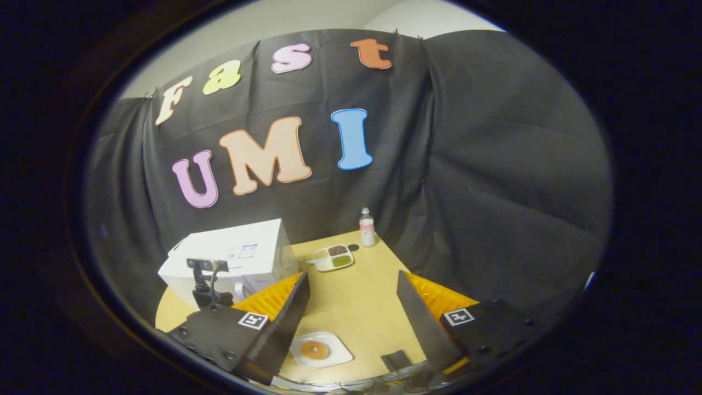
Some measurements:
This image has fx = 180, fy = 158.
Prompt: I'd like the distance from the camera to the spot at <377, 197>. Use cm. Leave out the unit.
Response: 82.2

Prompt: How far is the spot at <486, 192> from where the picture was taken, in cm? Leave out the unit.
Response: 54.9

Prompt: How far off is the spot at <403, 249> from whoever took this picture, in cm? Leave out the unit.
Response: 99.0

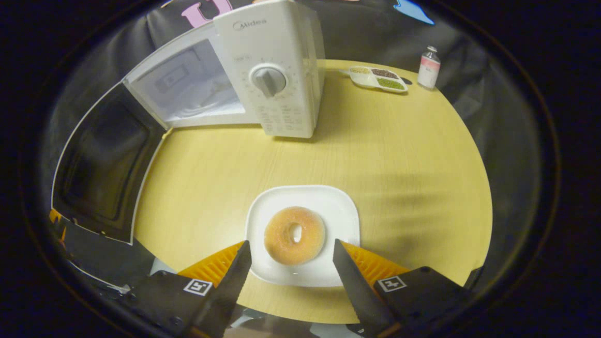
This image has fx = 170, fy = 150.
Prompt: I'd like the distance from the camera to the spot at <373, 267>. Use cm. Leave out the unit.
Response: 8.7

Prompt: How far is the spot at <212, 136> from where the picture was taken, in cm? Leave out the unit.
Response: 32.1

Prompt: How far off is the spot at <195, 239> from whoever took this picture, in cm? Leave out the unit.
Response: 20.2

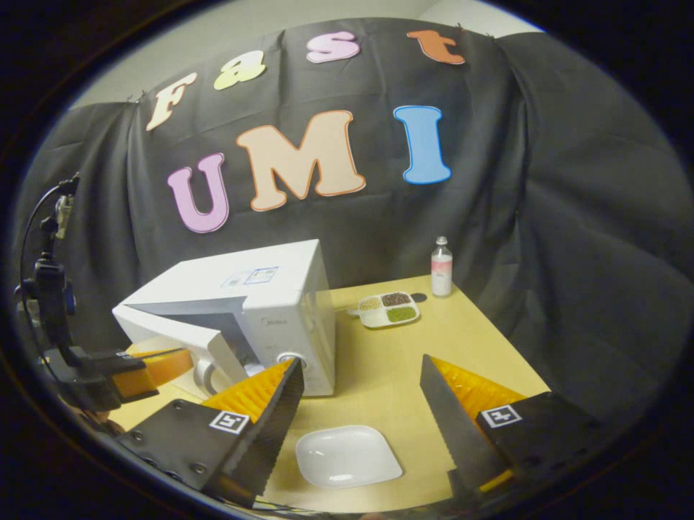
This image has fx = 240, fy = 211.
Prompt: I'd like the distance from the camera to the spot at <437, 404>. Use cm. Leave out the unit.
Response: 9.6

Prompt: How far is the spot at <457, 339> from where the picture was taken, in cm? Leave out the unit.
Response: 44.9

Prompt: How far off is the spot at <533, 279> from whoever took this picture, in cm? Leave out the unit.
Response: 68.3

